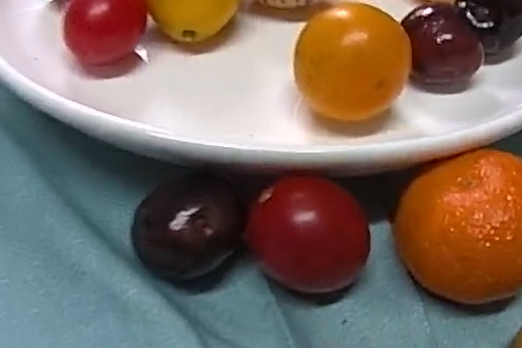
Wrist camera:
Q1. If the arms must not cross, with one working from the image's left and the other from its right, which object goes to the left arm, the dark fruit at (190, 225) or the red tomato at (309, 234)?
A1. The dark fruit.

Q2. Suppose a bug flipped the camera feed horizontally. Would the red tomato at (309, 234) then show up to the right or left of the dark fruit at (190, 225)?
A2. Left.

